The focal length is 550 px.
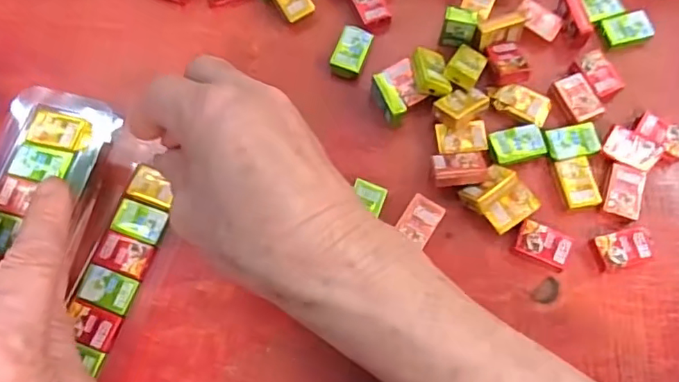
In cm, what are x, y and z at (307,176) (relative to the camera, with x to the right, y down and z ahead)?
(-1.2, -0.6, 20.4)

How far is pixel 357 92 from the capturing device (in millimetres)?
295

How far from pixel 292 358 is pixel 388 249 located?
0.268 ft

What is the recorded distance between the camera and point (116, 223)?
262mm

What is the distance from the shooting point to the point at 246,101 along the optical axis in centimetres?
20.4

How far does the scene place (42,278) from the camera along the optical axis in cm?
20.4

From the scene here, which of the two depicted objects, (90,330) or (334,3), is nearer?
(90,330)

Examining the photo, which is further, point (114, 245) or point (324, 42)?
point (324, 42)

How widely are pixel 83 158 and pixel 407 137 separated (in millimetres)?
156

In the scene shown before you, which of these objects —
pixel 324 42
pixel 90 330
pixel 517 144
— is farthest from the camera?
pixel 324 42

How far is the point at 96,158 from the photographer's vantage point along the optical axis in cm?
25.2

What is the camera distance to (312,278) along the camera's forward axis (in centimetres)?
19.0

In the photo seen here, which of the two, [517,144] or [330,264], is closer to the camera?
[330,264]

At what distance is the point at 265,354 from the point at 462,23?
19.1cm

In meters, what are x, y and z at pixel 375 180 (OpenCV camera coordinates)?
(0.018, -0.005, 0.273)

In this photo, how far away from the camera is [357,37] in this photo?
29.5 centimetres

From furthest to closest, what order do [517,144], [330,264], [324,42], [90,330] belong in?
[324,42]
[517,144]
[90,330]
[330,264]

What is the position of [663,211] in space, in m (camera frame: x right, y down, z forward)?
(0.158, 0.010, 0.268)

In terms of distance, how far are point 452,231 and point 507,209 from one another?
28 millimetres

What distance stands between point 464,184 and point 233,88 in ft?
0.398

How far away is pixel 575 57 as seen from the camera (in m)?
0.292

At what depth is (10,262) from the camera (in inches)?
8.02

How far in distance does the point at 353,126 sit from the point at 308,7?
73mm
